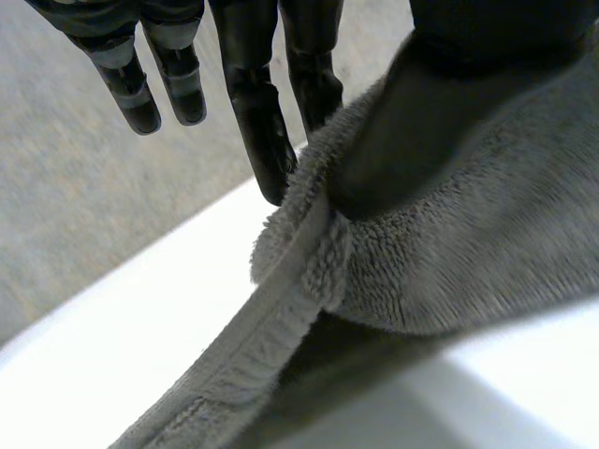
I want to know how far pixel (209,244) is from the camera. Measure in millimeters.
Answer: 495 mm
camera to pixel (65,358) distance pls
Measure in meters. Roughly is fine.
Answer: 0.40 m
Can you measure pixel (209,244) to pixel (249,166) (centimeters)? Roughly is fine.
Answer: 23 cm
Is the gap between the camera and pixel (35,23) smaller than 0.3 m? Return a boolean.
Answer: false
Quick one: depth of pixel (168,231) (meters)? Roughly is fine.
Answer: 0.65 m
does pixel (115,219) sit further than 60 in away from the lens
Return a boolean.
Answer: false
